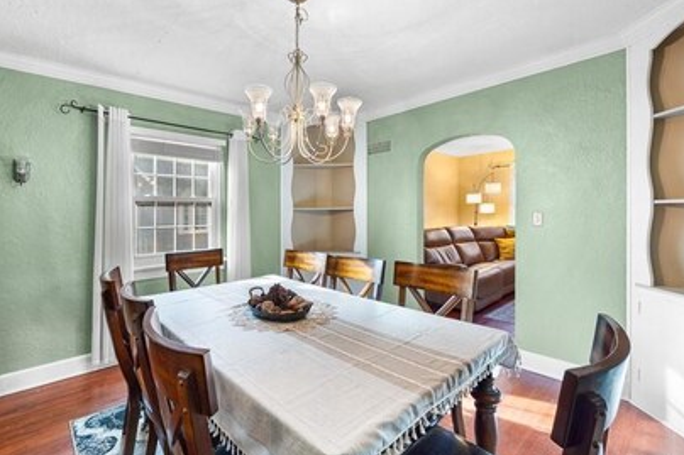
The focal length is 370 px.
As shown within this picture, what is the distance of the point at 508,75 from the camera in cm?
312

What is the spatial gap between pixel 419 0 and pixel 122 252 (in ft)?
9.25

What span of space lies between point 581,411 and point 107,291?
1.73 m

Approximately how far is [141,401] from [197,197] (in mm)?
2308

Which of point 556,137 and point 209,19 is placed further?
point 556,137

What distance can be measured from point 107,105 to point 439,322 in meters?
3.06

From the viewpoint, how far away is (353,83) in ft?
10.9

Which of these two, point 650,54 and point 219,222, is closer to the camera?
point 650,54

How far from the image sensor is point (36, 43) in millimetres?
2388

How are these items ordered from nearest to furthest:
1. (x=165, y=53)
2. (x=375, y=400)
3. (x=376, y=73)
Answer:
(x=375, y=400)
(x=165, y=53)
(x=376, y=73)

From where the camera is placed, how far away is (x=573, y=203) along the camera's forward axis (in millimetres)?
2859

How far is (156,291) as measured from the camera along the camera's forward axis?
3.34m

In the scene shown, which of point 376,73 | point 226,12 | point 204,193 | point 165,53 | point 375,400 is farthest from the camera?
point 204,193

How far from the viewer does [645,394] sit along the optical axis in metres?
2.45

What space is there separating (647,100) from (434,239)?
290 cm

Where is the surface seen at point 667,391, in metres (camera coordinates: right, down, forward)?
(1.91, 0.97, 2.30)

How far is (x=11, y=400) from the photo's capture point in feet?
8.03

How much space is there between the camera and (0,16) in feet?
6.77

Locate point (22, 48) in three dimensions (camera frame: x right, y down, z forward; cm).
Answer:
(-220, -123, 245)

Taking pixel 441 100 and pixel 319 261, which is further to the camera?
pixel 441 100

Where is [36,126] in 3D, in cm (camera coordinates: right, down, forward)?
(-230, -76, 268)

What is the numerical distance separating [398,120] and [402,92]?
351mm

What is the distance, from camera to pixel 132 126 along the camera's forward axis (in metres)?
3.13
